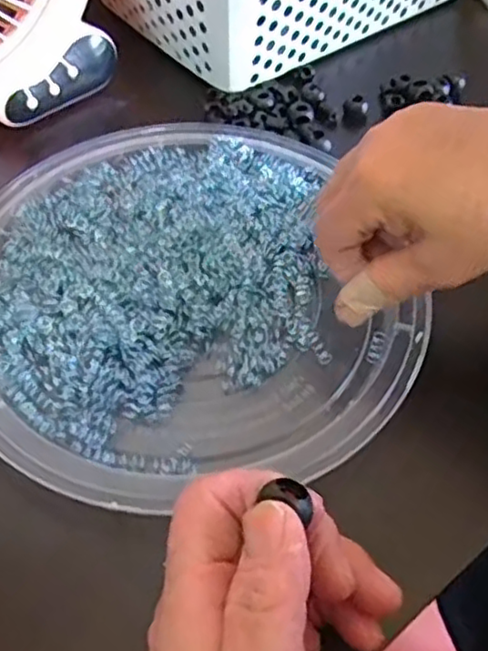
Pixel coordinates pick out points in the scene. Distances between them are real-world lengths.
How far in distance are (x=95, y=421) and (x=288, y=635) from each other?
0.142m

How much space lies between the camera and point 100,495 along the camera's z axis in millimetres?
276

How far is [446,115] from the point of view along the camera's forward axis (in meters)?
0.278

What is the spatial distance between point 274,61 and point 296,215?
0.142 m

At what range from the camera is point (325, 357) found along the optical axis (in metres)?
0.323

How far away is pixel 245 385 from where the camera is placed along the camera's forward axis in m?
0.312

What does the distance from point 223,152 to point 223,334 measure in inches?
5.00

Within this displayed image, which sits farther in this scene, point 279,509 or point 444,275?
point 444,275

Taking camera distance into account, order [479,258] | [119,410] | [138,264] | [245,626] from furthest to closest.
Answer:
[138,264]
[119,410]
[479,258]
[245,626]

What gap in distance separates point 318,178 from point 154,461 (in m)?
0.191

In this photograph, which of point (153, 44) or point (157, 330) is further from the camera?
point (153, 44)

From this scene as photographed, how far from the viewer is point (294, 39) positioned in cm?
44.1

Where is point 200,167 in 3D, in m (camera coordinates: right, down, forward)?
(-0.026, -0.094, 0.386)

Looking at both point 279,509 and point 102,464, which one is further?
point 102,464

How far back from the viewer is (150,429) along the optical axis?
0.300 meters

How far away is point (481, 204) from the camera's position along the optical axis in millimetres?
248

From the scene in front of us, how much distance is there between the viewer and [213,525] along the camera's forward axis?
21.4cm

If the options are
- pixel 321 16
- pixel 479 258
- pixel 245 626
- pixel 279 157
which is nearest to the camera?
pixel 245 626

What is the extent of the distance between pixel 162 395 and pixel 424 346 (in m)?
0.126

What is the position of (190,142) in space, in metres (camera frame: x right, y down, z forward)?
(-0.033, -0.113, 0.401)

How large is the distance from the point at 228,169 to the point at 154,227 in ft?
0.201

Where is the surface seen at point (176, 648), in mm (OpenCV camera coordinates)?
(-18, 88, 193)

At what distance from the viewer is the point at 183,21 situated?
0.426m
